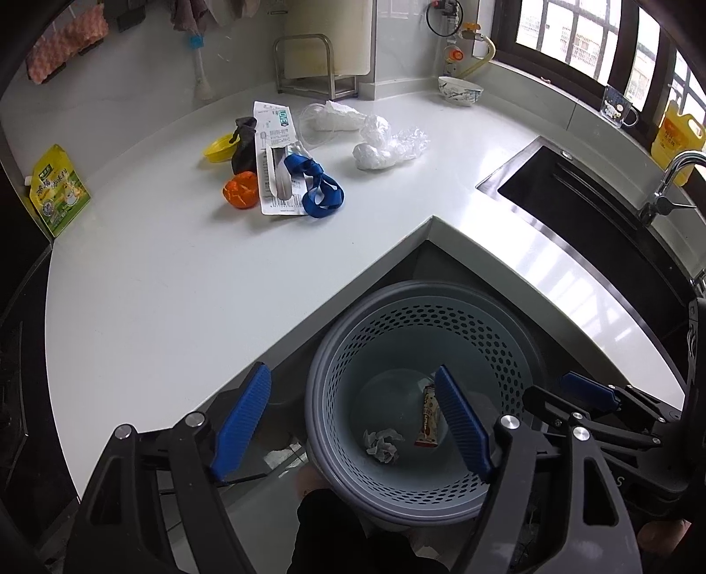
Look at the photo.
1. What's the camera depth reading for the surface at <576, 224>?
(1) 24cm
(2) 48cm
(2)
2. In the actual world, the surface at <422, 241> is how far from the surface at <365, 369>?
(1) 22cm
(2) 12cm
(1)
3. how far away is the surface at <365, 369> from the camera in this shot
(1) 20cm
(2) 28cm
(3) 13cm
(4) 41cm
(4)
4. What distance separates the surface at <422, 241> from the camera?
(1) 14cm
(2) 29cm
(2)
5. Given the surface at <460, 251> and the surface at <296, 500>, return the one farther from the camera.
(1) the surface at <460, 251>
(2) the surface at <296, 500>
(2)
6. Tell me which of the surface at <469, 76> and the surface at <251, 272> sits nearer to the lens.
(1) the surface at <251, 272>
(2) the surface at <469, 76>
(1)
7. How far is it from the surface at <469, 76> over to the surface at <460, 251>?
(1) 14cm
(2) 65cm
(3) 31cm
(2)
